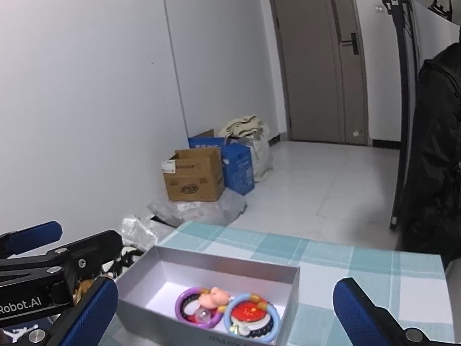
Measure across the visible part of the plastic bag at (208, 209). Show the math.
Actual span ~ 45.4 cm
Opposite edges: (158, 217), (246, 204)
Span in the image = sqrt((246 - 158)**2 + (217 - 204)**2) = 89 px
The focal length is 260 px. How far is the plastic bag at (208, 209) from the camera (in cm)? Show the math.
Distance from the camera = focal length * actual span / span in the image = 260 * 45.4 / 89 = 132.6 cm
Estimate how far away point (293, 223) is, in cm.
122.0
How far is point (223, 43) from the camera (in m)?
1.606
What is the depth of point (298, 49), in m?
2.112
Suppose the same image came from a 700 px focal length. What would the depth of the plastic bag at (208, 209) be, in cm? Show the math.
Distance from the camera = focal length * actual span / span in the image = 700 * 45.4 / 89 = 357.1 cm
